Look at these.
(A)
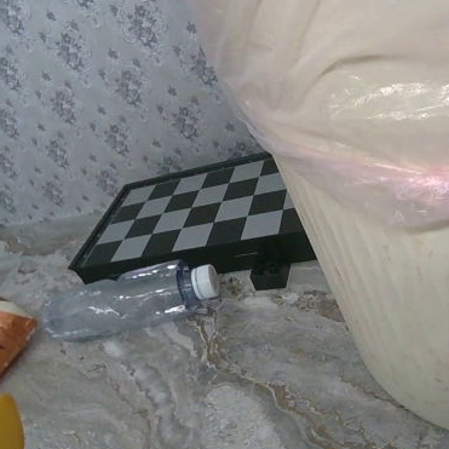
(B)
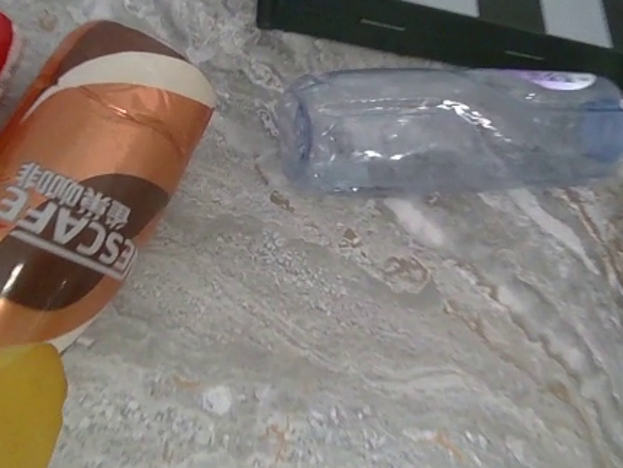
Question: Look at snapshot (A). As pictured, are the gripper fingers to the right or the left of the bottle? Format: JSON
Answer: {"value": "right"}

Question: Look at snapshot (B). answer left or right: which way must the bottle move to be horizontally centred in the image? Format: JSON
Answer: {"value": "left"}

